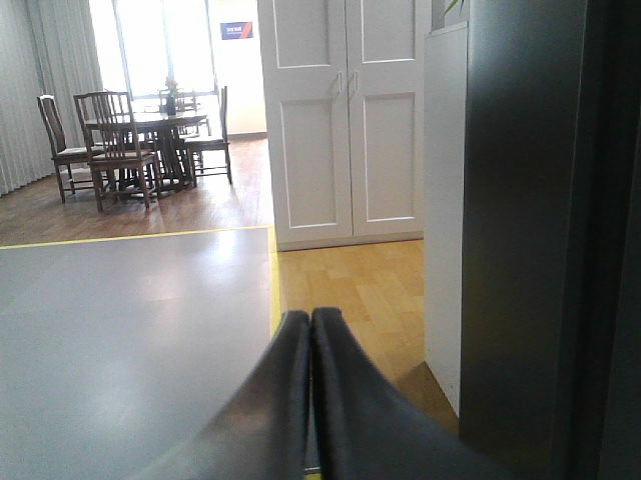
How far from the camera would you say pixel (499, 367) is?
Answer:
0.84 metres
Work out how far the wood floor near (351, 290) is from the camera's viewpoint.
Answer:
2.15 metres
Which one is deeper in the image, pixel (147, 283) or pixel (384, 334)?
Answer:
Pixel (147, 283)
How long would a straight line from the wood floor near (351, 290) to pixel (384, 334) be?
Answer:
0.38 metres
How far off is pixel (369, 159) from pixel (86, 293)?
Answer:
1.59 metres
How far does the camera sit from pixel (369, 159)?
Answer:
2.52 metres
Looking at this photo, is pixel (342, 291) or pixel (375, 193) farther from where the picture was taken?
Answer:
Pixel (375, 193)
